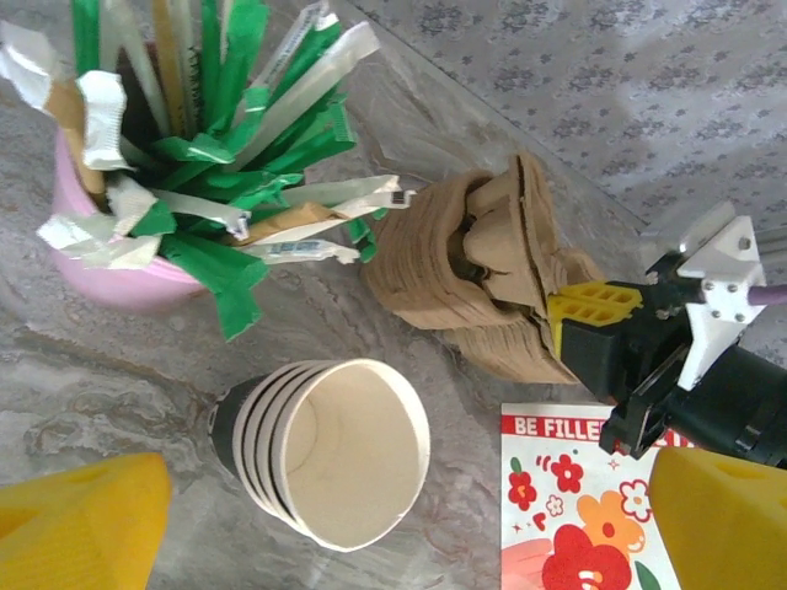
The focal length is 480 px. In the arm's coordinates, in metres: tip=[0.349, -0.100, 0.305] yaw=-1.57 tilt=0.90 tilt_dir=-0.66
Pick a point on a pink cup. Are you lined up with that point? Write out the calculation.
Pink cup: pixel (154, 288)
Spot straight below the gripper: (140, 425)
Offset right in the image ≈ -0.019 m (measured in the arm's xy plane; from this camera angle, the point appears right of the landing spot)
Offset up in the image ≈ 0.070 m
Image right, in the arm's axes = (cos(yaw), sin(yaw)) = (cos(-1.57), sin(-1.57)) = (0.001, -1.000)
Image up, in the arm's axes = (-sin(yaw), cos(yaw)) = (1.000, 0.001)
Move = offset right × image right + offset up × image up = -0.019 × (0.001, -1.000) + 0.070 × (1.000, 0.001) = (0.070, 0.019) m
New position = tip + move = (0.349, -0.100) + (0.070, 0.019) = (0.419, -0.081) m
Distance to move = √(0.070² + 0.019²) = 0.073 m
Lined up (within 0.02 m)? 0.073 ≥ 0.02, so no
